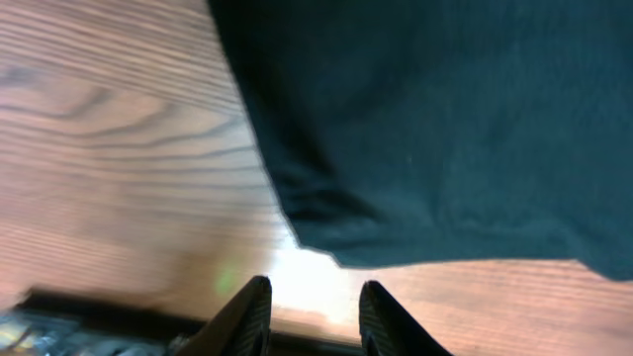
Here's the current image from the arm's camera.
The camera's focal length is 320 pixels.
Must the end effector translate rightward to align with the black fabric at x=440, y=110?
Yes.
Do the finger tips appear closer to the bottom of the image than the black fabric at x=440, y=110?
Yes.
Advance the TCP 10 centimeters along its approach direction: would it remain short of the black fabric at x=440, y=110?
No.
